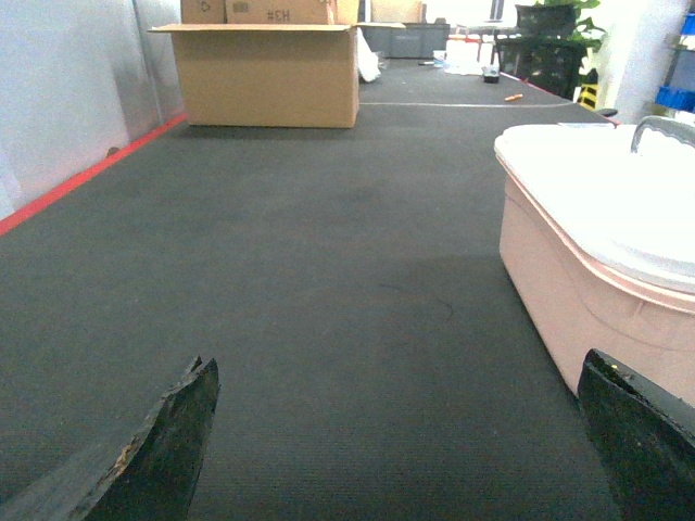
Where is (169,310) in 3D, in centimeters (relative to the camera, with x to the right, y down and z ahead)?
(-20.4, 4.4, 47.7)

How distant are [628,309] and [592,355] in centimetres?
20.9

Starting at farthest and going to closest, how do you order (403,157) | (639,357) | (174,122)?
(174,122) → (403,157) → (639,357)

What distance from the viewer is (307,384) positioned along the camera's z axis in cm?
38.5

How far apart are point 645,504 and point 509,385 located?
320 millimetres

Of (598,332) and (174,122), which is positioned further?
(174,122)

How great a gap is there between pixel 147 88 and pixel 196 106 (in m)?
0.146

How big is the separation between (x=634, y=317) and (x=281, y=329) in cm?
30.8

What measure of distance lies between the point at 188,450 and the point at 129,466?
1.9cm

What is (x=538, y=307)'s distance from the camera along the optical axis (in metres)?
0.422

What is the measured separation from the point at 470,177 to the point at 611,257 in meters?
0.618

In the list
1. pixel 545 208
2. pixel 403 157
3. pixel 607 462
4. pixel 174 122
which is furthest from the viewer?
pixel 174 122

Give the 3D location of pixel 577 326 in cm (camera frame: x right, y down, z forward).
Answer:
(17.0, 4.3, 33.8)

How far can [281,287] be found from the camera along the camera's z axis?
51.5 centimetres

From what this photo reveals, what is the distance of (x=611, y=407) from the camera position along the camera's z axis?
0.089 meters

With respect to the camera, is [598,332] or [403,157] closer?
[598,332]

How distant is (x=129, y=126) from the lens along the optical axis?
3.528 ft

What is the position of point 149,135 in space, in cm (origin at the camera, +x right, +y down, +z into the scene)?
(-54.0, -35.3, 113.6)

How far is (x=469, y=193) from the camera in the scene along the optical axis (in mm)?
784

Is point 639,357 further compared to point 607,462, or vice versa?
point 639,357

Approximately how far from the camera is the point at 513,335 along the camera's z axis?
1.438 ft

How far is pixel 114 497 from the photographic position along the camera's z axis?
2.49 inches

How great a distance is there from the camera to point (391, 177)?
2.787 feet
